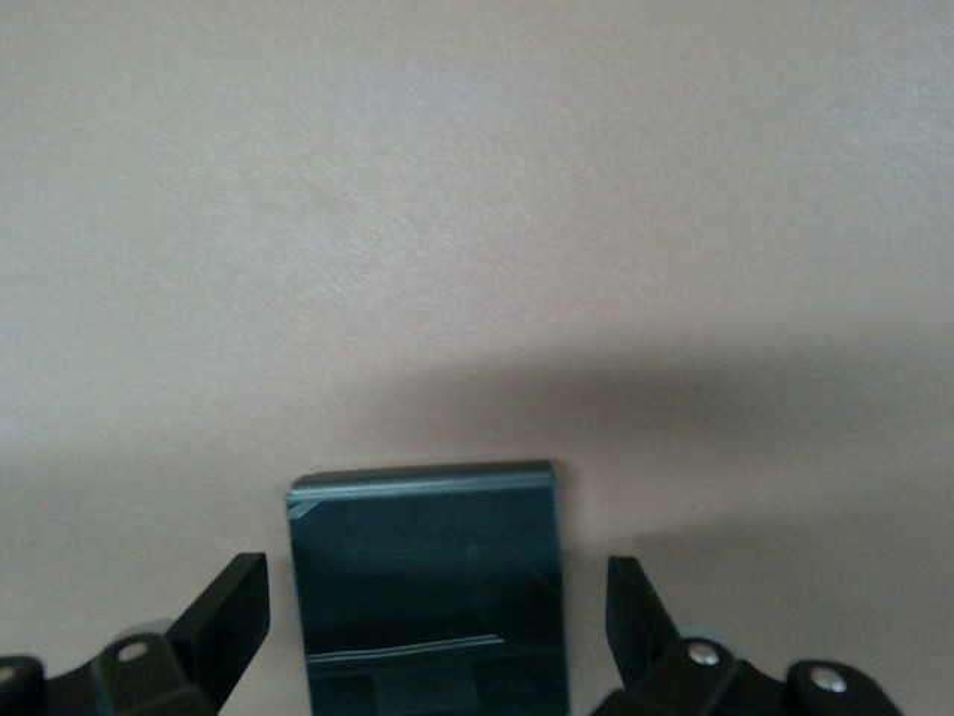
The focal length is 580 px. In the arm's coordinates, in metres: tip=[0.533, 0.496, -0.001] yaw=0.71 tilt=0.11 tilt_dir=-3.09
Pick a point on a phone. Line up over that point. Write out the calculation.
Phone: at (430, 589)
Where the gripper would land: (442, 570)
Gap right in the picture ≈ -0.002 m
Gap up in the picture ≈ -0.001 m
Picture right, in the arm's axes = (cos(yaw), sin(yaw)) = (cos(0.71), sin(0.71)) = (0.758, 0.652)
Picture up, in the arm's axes = (-sin(yaw), cos(yaw)) = (-0.652, 0.758)
Move = gap right * picture right + gap up * picture up = -0.002 * (0.758, 0.652) + (-0.001) * (-0.652, 0.758) = (-0.001, -0.002) m
New position = tip + move = (0.533, 0.496) + (-0.001, -0.002) = (0.532, 0.494) m
Length of the move = sqrt((-0.001)^2 + (-0.002)^2) = 0.002 m
Already lined up (within 0.02 m)? 0.002 < 0.02, so yes
